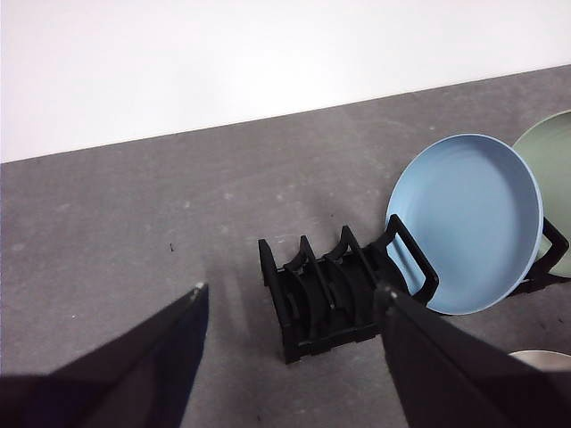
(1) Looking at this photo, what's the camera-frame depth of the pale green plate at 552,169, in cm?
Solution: The pale green plate at 552,169 sits about 51.7 centimetres away.
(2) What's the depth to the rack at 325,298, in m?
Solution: I'd estimate 0.430 metres.
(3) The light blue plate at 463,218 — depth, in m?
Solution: The light blue plate at 463,218 sits about 0.473 metres away.
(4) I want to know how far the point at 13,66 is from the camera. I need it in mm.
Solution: Approximately 630 millimetres.
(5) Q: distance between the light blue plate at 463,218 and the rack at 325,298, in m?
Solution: Close to 0.189 metres.
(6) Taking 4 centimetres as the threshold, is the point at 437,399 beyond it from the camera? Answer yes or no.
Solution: yes
